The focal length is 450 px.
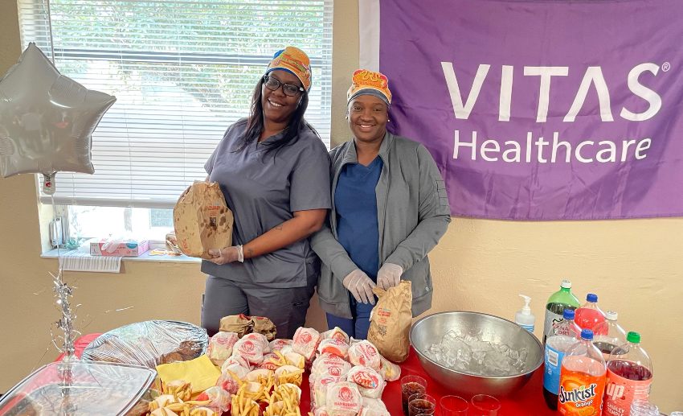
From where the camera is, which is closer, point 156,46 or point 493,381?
point 493,381

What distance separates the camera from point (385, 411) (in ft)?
3.51

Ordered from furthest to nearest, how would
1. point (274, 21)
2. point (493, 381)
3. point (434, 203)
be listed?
point (274, 21), point (434, 203), point (493, 381)

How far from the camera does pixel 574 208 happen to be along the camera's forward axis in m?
2.22

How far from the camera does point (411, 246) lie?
1764 millimetres

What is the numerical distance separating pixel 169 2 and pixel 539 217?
2.08 metres

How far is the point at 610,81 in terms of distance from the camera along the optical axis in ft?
6.84

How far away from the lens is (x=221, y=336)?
51.1 inches

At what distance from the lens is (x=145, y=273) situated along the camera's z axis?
2.39 m

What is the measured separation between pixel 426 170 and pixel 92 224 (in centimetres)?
192

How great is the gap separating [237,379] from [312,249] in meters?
0.85

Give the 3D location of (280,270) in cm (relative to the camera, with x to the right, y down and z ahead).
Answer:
(-25, 25, 183)

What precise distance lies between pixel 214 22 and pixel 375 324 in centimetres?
166

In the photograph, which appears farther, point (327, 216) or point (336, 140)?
point (336, 140)

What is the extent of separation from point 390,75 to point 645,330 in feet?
6.20

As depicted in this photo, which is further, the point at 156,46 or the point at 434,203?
the point at 156,46

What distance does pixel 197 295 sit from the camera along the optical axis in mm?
2404

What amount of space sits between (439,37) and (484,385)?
1.54 m

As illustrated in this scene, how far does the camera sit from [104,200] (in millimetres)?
2395

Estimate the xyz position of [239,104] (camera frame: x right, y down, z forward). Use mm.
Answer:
(-512, -522, 2273)

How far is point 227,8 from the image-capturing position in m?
2.16

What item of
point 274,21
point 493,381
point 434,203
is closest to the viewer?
point 493,381

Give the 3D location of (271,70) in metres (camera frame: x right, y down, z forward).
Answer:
(-0.28, -0.54, 1.78)
